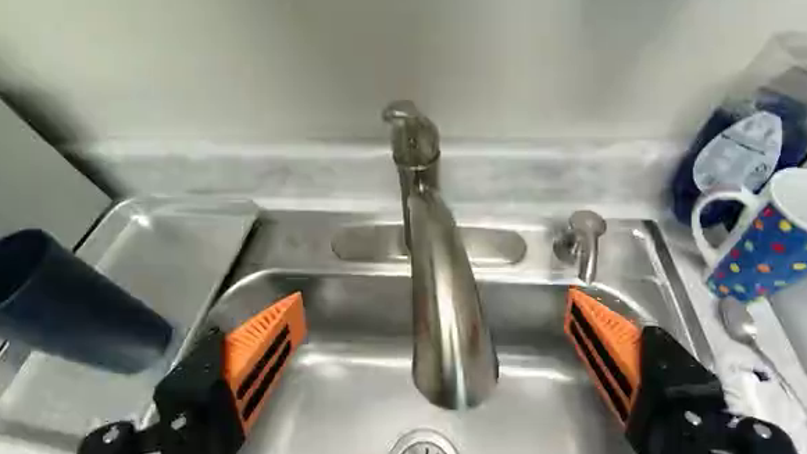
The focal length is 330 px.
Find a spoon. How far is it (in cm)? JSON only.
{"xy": [739, 322], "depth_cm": 35.9}
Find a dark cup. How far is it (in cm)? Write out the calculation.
Position in the image: (65, 318)
Endpoints: (54, 355), (84, 262)
Apparent span = √((84 − 54)² + (355 − 262)²) = 98 px
Actual span ≈ 8.8 cm
Distance from the camera = focal length × actual span ÷ apparent span = 330 × 8.8 ÷ 98 = 29.6 cm
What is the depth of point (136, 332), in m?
0.34
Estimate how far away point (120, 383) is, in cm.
36.2
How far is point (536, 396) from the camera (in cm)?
46.1
